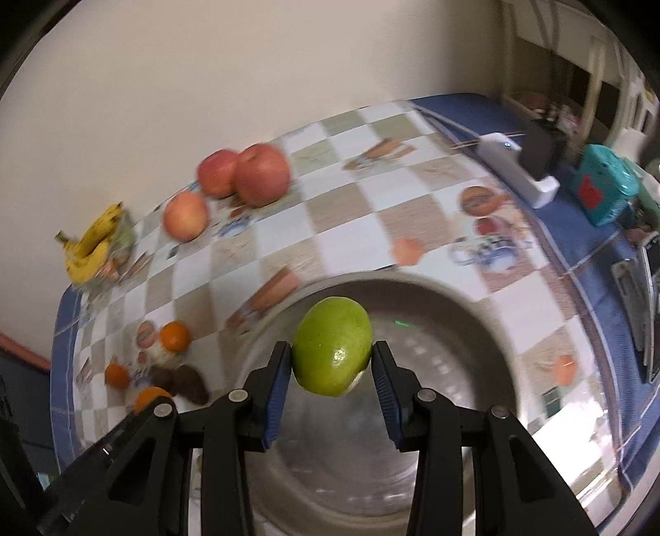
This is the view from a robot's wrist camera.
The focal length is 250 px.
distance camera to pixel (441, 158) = 266mm
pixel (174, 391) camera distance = 212mm
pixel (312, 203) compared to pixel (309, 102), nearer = Pixel (312, 203)
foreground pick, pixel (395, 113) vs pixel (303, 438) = Pixel (303, 438)
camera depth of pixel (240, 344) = 231mm
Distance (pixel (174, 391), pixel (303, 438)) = 146mm
